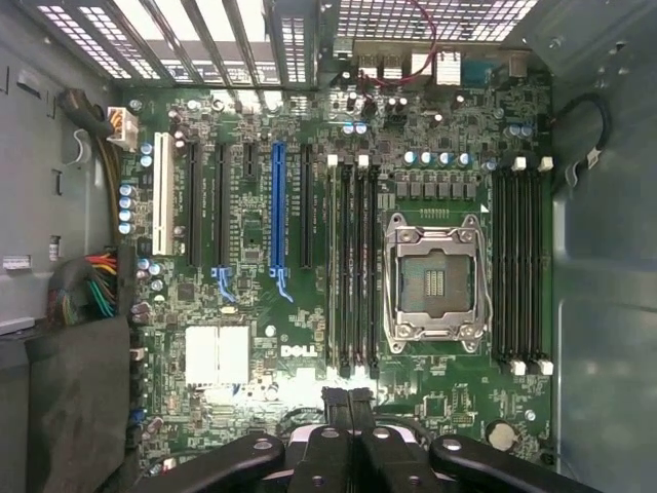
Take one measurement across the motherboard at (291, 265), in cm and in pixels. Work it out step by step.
Real span ~ 30.4 cm
Edges: (139, 266), (550, 265)
Apparent span = sqrt((550 - 139)**2 + (266 - 265)**2) = 411 px
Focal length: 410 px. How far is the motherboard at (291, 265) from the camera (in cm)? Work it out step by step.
Depth = focal length * real span / apparent span = 410 * 30.4 / 411 = 30.3 cm
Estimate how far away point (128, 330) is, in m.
0.269
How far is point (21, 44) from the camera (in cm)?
20.3
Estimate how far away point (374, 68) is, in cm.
28.7
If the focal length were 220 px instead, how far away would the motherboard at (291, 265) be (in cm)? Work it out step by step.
Depth = focal length * real span / apparent span = 220 * 30.4 / 411 = 16.3 cm
